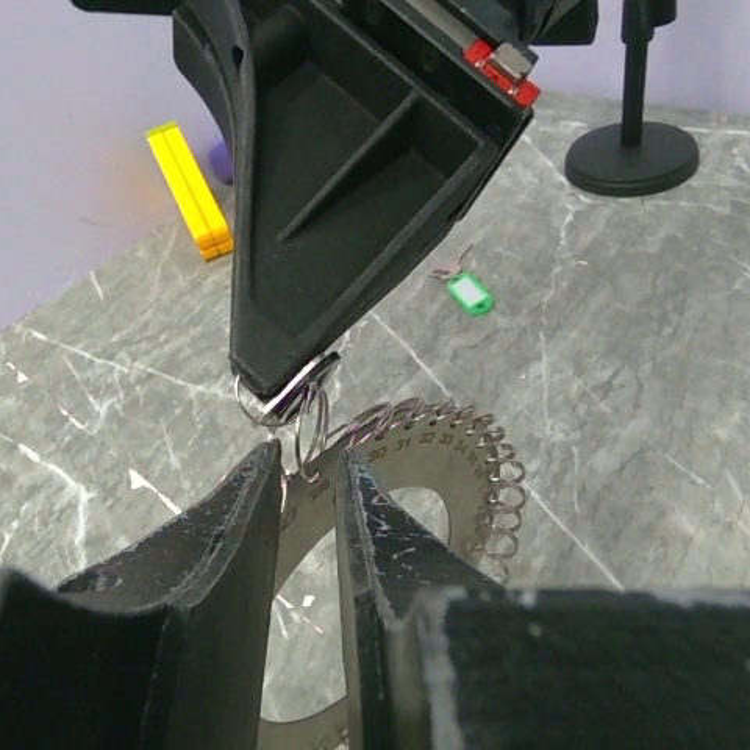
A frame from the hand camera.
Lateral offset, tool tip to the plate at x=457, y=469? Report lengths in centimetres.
4.5 to the right
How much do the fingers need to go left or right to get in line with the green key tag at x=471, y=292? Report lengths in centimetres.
10.7 to the right
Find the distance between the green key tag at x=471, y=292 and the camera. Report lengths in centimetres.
51.7
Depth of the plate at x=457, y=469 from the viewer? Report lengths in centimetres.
22.0
